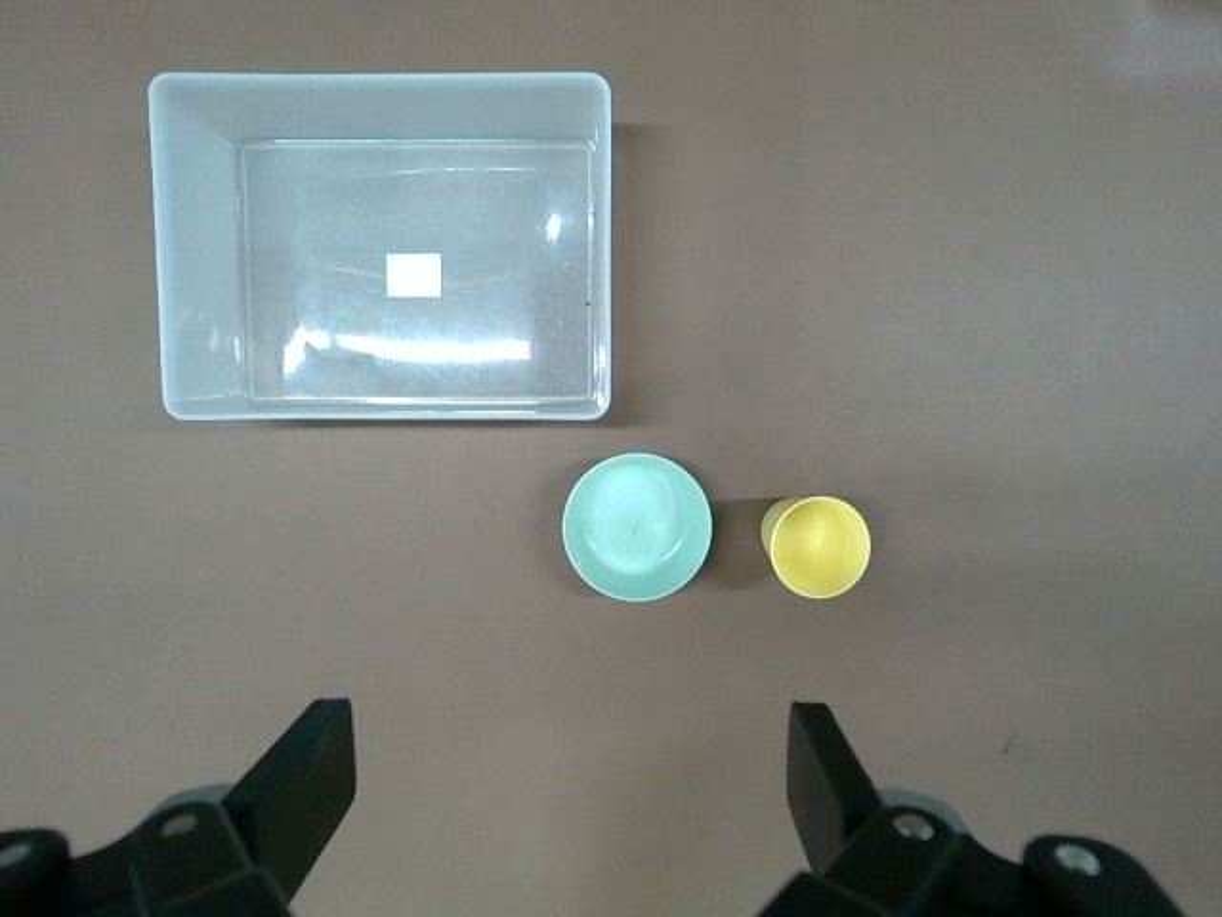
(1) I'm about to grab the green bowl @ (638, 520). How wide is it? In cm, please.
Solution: The width of the green bowl @ (638, 520) is 12.2 centimetres.
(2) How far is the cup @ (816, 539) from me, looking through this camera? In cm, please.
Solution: The distance between the lens and the cup @ (816, 539) is 60.4 centimetres.
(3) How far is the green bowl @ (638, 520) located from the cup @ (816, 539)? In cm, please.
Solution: The direct distance between the green bowl @ (638, 520) and the cup @ (816, 539) works out to 14.8 centimetres.
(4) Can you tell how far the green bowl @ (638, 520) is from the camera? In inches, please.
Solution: The depth of the green bowl @ (638, 520) is 25.1 inches.
